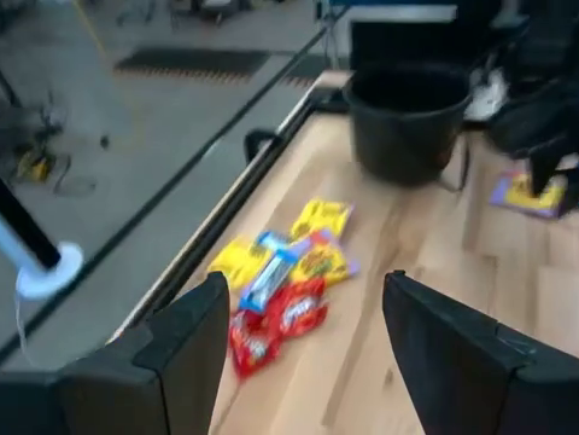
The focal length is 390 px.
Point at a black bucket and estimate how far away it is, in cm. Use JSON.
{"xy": [407, 98], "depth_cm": 62.1}
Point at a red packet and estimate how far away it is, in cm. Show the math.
Position in the image: (297, 309)
Endpoints: (267, 316), (324, 303)
Size in the image = √((324 - 267)² + (316 - 303)²) = 58 px
True size ≈ 6.8 cm
Depth = focal length · true size / size in the image = 390 · 6.8 / 58 = 45.7 cm
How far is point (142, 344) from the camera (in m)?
0.066
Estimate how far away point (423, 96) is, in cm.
60.5
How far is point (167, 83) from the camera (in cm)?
309.2
